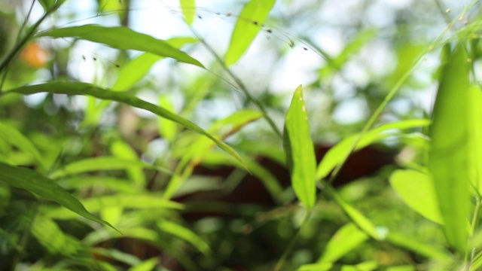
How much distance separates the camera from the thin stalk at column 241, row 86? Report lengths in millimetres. 450 millimetres
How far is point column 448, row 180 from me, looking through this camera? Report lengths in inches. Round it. 13 inches
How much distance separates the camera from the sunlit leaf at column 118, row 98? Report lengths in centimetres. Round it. 37 centimetres
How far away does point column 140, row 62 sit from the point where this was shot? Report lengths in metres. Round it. 0.47 metres
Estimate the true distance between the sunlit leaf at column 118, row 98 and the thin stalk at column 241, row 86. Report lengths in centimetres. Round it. 10 centimetres
